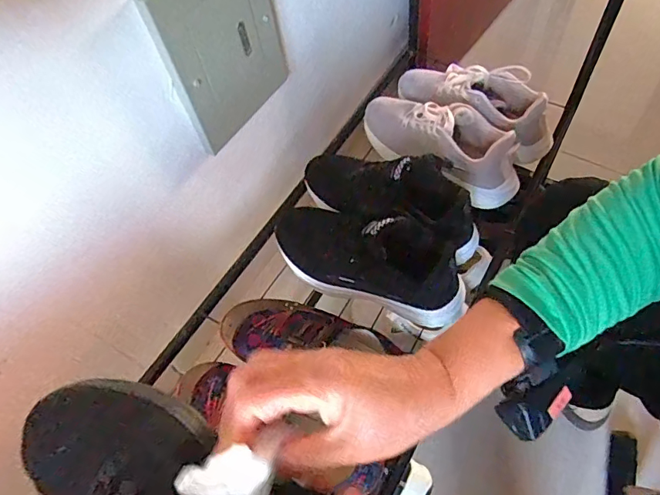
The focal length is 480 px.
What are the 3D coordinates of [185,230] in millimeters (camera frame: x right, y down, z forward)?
(-201, -24, 744)

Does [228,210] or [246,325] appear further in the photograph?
[228,210]

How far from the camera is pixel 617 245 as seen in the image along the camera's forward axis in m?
0.312

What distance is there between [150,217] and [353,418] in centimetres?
48.6

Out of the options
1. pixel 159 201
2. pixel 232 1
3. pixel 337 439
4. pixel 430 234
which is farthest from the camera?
pixel 159 201

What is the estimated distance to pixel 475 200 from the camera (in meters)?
0.644

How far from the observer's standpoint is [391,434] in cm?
28.9

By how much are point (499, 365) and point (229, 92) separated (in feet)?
1.665

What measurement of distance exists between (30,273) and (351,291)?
0.344 metres

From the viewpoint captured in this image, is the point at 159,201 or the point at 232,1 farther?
the point at 159,201

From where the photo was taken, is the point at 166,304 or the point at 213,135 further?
the point at 166,304

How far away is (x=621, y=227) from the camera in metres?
0.314

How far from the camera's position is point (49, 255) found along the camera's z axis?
0.592m

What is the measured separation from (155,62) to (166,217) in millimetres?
217

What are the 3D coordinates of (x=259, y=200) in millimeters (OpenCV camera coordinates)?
(-111, -79, 840)

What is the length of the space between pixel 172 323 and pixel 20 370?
239mm

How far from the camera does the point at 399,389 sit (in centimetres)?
29.0

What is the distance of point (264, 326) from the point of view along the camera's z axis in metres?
0.560

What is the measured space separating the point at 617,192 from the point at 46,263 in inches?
22.92

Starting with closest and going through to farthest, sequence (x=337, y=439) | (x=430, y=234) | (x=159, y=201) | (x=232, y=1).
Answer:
(x=337, y=439), (x=430, y=234), (x=232, y=1), (x=159, y=201)

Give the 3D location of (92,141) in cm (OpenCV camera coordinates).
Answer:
(-25.4, -11.7, 57.9)

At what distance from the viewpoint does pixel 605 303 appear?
317 mm

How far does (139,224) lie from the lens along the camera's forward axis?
0.673 metres
